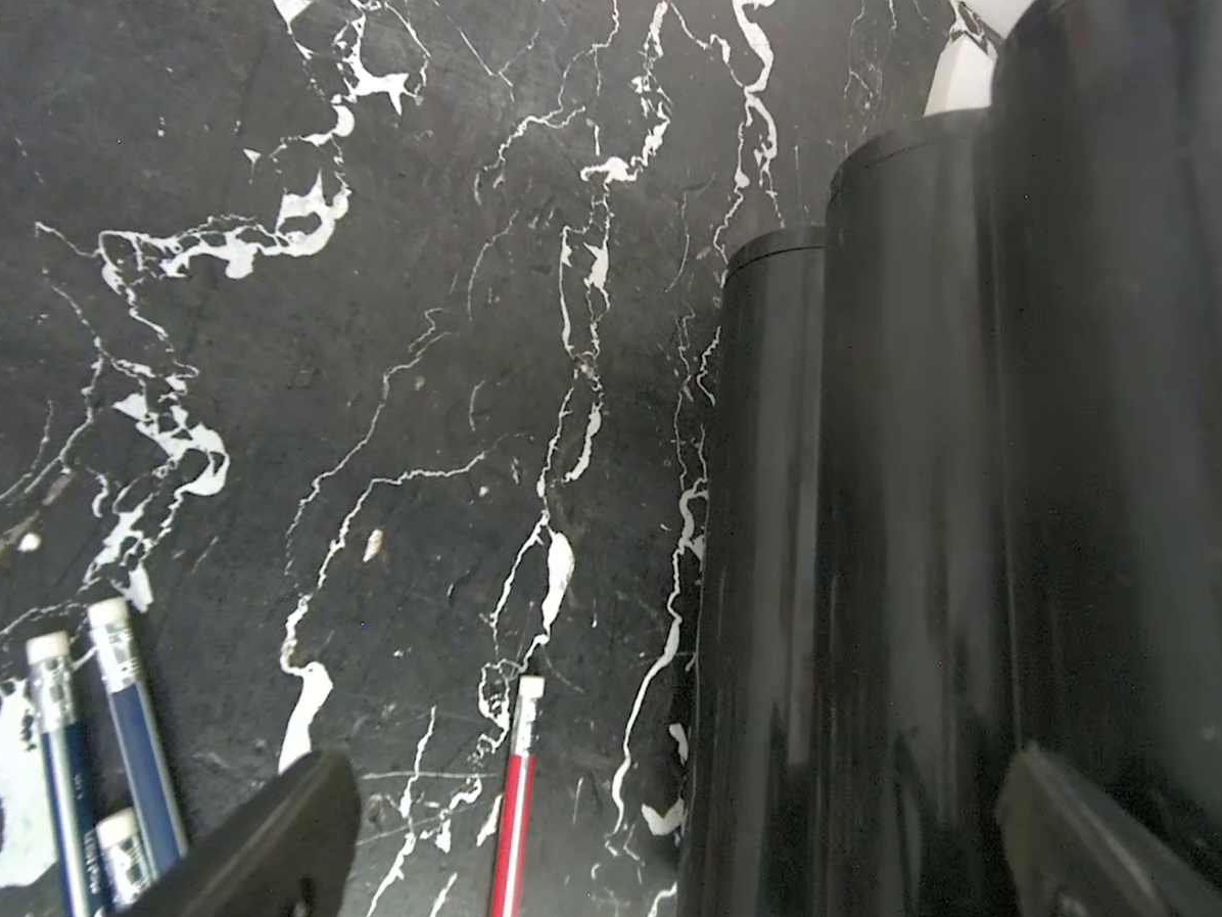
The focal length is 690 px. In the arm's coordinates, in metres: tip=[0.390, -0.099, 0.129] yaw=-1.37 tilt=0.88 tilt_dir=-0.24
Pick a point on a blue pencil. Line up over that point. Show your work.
Blue pencil: pixel (156, 809)
Spot straight below the gripper: (495, 710)
Gap right in the picture ≈ -0.076 m
Gap up in the picture ≈ -0.016 m
Picture right, in the arm's axes = (cos(yaw), sin(yaw)) = (cos(-1.37), sin(-1.37)) = (0.199, -0.980)
Picture up, in the arm's axes = (-sin(yaw), cos(yaw)) = (0.980, 0.199)
Move = gap right * picture right + gap up * picture up = -0.076 * (0.199, -0.980) + (-0.016) * (0.980, 0.199) = (-0.031, 0.071) m
Goal = tip + move = (0.390, -0.099) + (-0.031, 0.071) = (0.359, -0.028) m
Length of the move = sqrt((-0.031)^2 + 0.071^2) = 0.077 m
Lined up already (within 0.02 m)? 0.077 >= 0.02, so no
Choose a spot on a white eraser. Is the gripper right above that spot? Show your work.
White eraser: pixel (47, 647)
Spot straight below the gripper: (495, 710)
Gap right in the picture ≈ -0.102 m
Gap up in the picture ≈ 0.017 m
Picture right, in the arm's axes = (cos(yaw), sin(yaw)) = (cos(-1.37), sin(-1.37)) = (0.199, -0.980)
Picture up, in the arm's axes = (-sin(yaw), cos(yaw)) = (0.980, 0.199)
Move = gap right * picture right + gap up * picture up = -0.102 * (0.199, -0.980) + 0.017 * (0.980, 0.199) = (-0.004, 0.103) m
Goal = tip + move = (0.390, -0.099) + (-0.004, 0.103) = (0.386, 0.004) m
Length of the move = sqrt((-0.004)^2 + 0.103^2) = 0.103 m
Lined up (within 0.02 m)? 0.103 >= 0.02, so no
